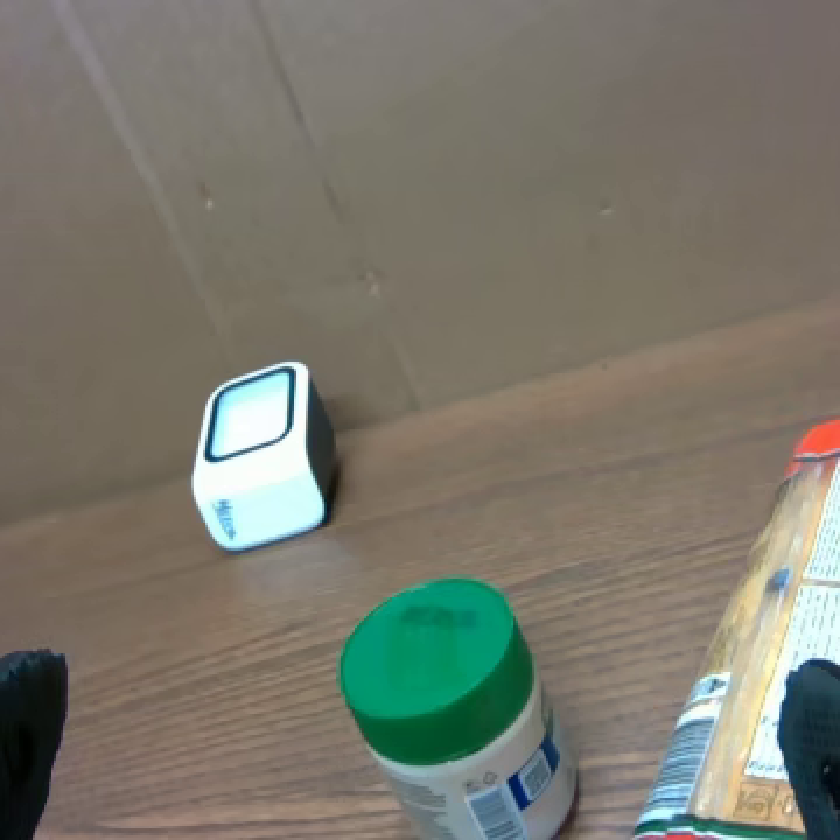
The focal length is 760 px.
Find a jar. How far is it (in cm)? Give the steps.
Pixel: (442, 687)
Edge pixels: (374, 757), (542, 687)
Size in the image = √((542 − 374)² + (757 − 687)²) = 182 px
Actual size ≈ 6.1 cm
Depth = focal length × actual size ÷ size in the image = 760 × 6.1 ÷ 182 = 25.5 cm
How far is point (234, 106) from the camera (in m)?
0.562
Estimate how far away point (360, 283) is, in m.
0.616
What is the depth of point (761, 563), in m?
0.301
